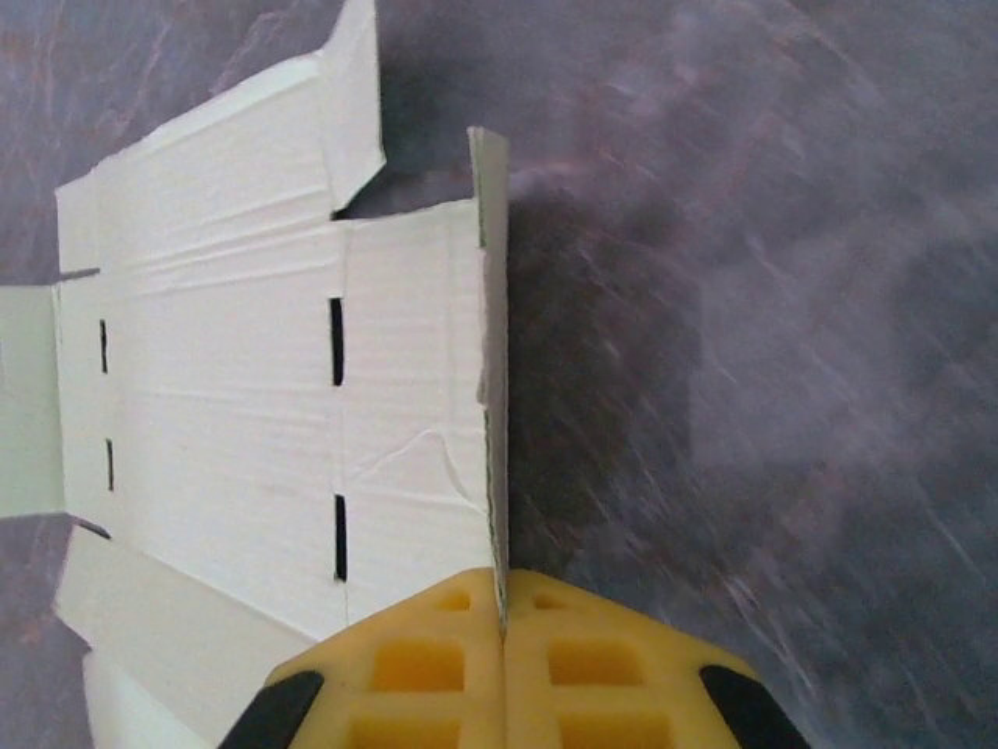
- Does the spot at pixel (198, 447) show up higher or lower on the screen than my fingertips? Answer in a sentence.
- The spot at pixel (198, 447) is higher in the picture.
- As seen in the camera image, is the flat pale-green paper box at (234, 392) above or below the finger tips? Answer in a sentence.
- The flat pale-green paper box at (234, 392) appears above the finger tips in the camera image.
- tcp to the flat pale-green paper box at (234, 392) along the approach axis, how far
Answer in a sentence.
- Looking down the gripper's axis, the fingertips are behind the flat pale-green paper box at (234, 392) by 79 mm.
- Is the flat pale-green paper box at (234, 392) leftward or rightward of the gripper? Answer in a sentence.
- For alignment with the flat pale-green paper box at (234, 392), the direction of travel is left.
